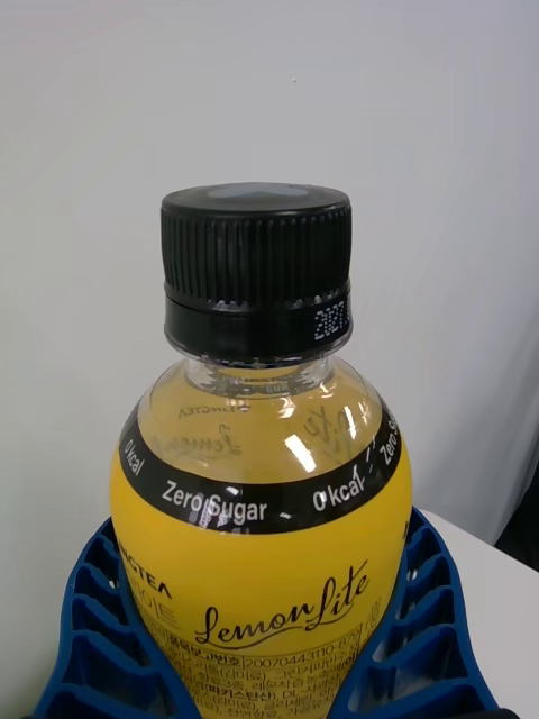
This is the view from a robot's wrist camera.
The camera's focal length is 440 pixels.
Between the surface at (x=437, y=107) and the surface at (x=472, y=551), the one that lies farther from the camera is the surface at (x=472, y=551).
Measured from the camera, the surface at (x=430, y=228) is 429 mm away.
The vector from the surface at (x=383, y=203) to the surface at (x=177, y=123) has a length of 200 mm.
